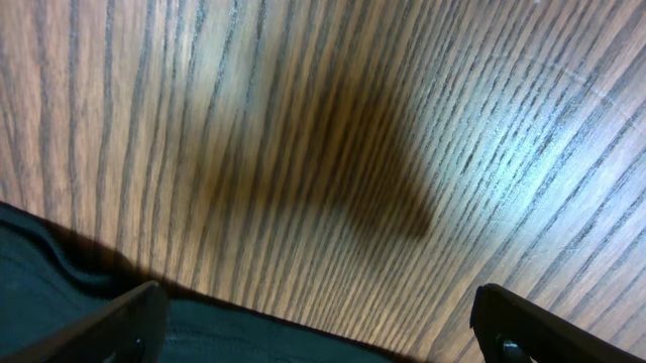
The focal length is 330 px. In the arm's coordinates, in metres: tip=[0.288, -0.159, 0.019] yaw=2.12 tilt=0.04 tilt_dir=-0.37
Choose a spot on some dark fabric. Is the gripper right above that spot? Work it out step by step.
Dark fabric: at (52, 292)
Where the gripper would land: (322, 243)
Error right in the image: about -0.113 m
Error up in the image: about -0.030 m
Image right, in the arm's axes = (cos(yaw), sin(yaw)) = (cos(2.12), sin(2.12)) = (-0.522, 0.853)
Image up, in the arm's axes = (-sin(yaw), cos(yaw)) = (-0.853, -0.522)
Move = error right * image right + error up * image up = -0.113 * (-0.522, 0.853) + (-0.030) * (-0.853, -0.522) = (0.085, -0.081) m
Goal = tip + move = (0.288, -0.159) + (0.085, -0.081) = (0.373, -0.240) m
Distance to move = sqrt(0.085^2 + (-0.081)^2) = 0.117 m
Lined up (within 0.02 m)? 0.117 >= 0.02, so no
